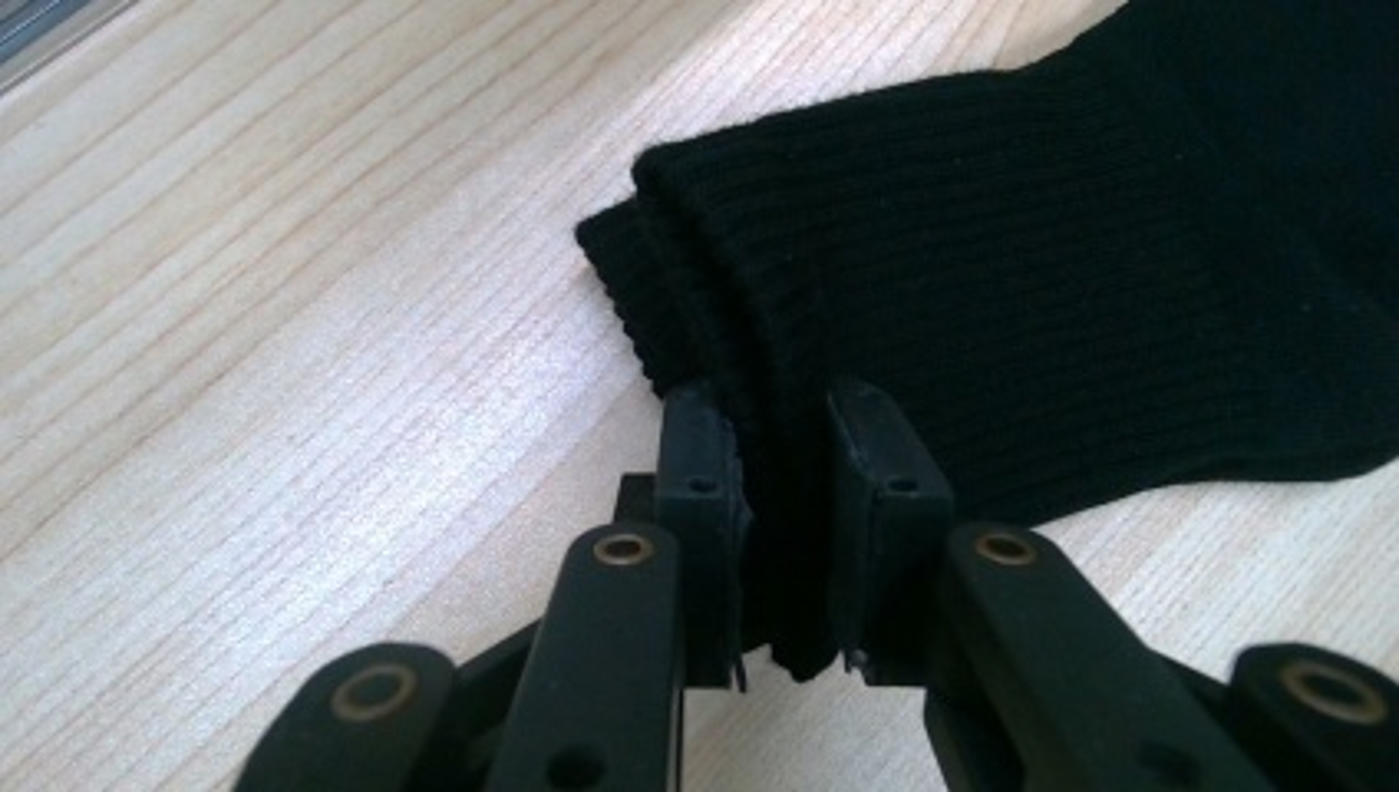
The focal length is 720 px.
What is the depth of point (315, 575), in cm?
11.5
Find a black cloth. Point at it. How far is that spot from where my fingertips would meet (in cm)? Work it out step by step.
Where the fingertips would meet: at (761, 444), depth ≈ 11.4 cm
Black cloth: at (1070, 242), depth ≈ 10.6 cm
Forward = object depth - fingertip depth = 10.6 - 11.4 = -0.8 cm
Right of the fingertips ≈ 4.6 cm
Down from the fingertips ≈ -3.0 cm
Straight-line distance = √(forward² + right² + down²) = √((-0.8)² + 4.6² + (-3.0)²) = 5.5 cm
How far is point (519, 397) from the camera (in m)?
0.122
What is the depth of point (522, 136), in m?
0.127
